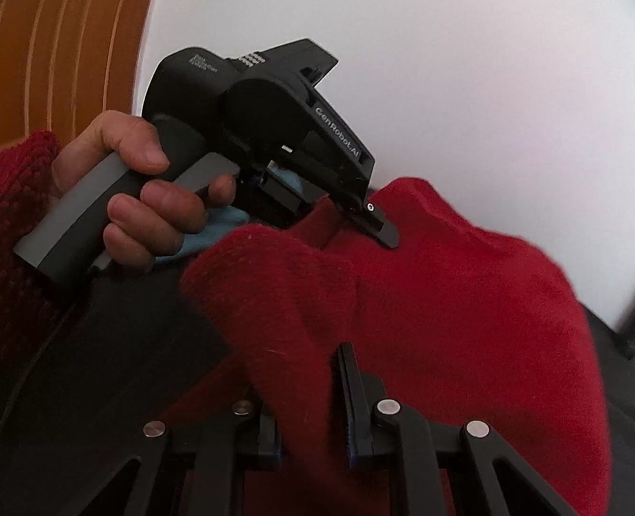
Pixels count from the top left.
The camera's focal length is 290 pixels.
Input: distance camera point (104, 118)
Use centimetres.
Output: It's about 12.0 centimetres away.
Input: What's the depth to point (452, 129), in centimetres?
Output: The camera is 41.2 centimetres from point (452, 129).
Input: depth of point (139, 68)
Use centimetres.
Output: The depth is 78.7 centimetres.
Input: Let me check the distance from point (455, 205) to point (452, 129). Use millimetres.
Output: My estimate is 134 millimetres.
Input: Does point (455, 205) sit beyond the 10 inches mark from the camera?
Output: yes
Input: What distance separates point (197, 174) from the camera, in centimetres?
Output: 13.8 centimetres or so.
